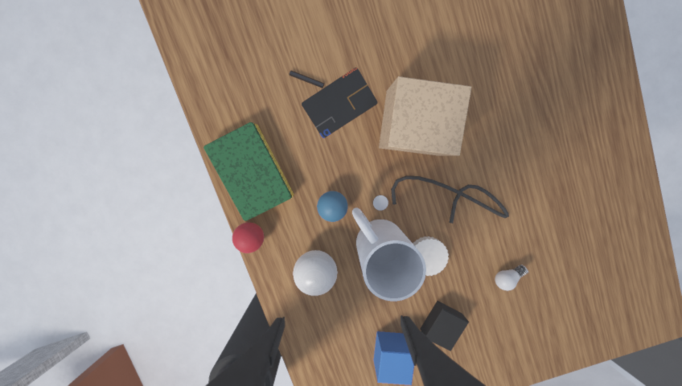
the ball at [332, 206] distance from lens	36.0 cm
the cap at [433, 254] distance from lens	39.9 cm
the box at [425, 117] distance from lens	31.6 cm
the sponge at [248, 170] distance from lens	36.7 cm
the ball at [248, 237] distance from lens	36.4 cm
